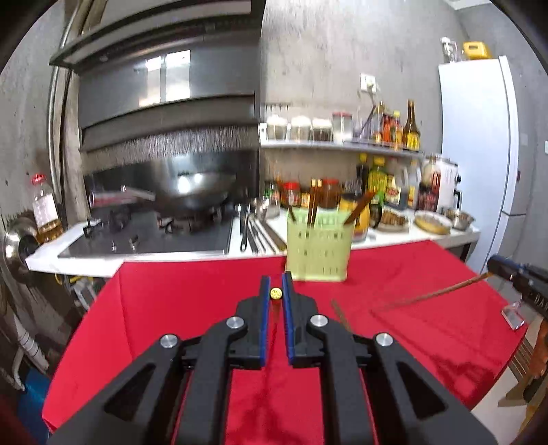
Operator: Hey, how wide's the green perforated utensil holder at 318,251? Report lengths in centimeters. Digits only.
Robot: 13.3
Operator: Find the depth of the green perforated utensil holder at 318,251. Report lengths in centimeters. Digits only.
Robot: 42.4
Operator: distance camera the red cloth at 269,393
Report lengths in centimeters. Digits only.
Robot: 21.7
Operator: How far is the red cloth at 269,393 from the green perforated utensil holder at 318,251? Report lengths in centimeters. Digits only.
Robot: 28.6
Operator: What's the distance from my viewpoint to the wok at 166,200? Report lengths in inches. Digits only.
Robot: 20.8
